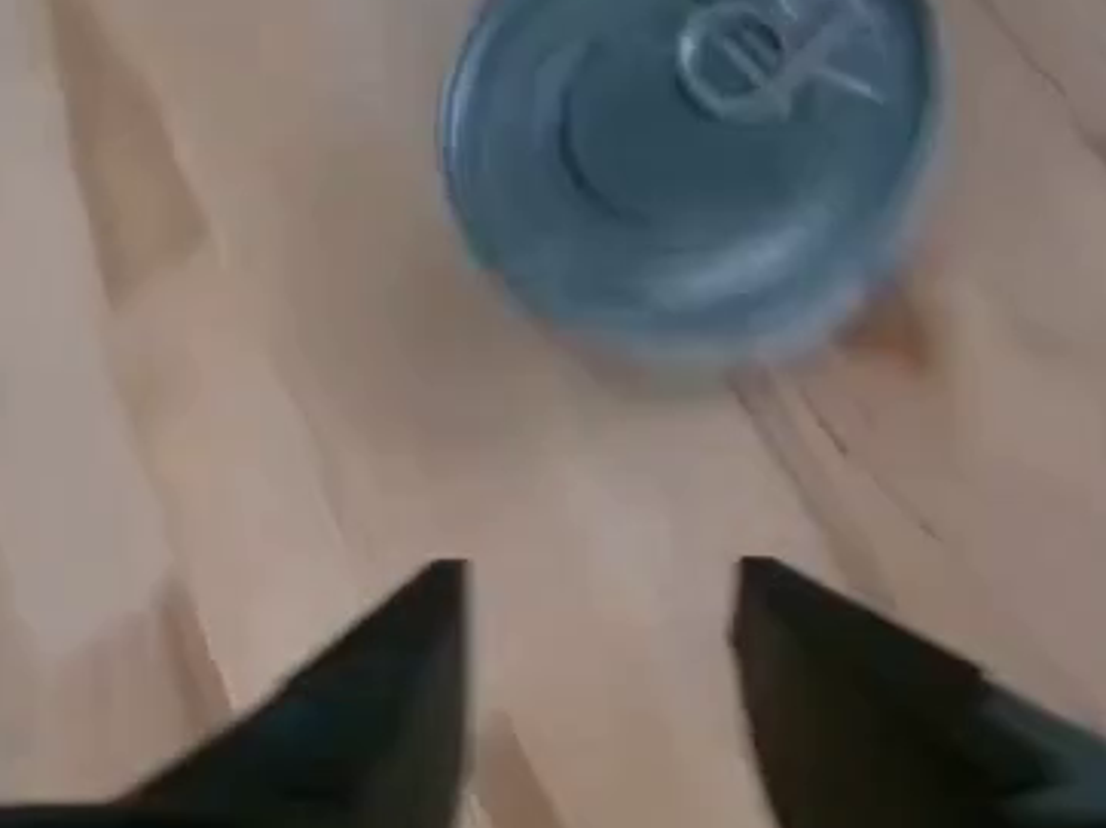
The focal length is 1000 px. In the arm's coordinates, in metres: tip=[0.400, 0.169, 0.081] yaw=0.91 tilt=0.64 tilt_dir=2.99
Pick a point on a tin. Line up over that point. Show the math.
Tin: at (698, 105)
Spot straight below the gripper: (732, 606)
Gap right in the image ~ 0.002 m
Gap up in the image ~ 0.085 m
Image right, in the arm's axes = (cos(yaw), sin(yaw)) = (cos(0.91), sin(0.91)) = (0.614, 0.790)
Image up, in the arm's axes = (-sin(yaw), cos(yaw)) = (-0.790, 0.614)
Move = gap right * image right + gap up * image up = 0.002 * (0.614, 0.790) + 0.085 * (-0.790, 0.614) = (-0.066, 0.054) m
New position = tip + move = (0.400, 0.169) + (-0.066, 0.054) = (0.334, 0.223) m
Length of the move = sqrt((-0.066)**2 + 0.054**2) = 0.085 m
Already lined up (within 0.02 m)? 0.085 >= 0.02, so no
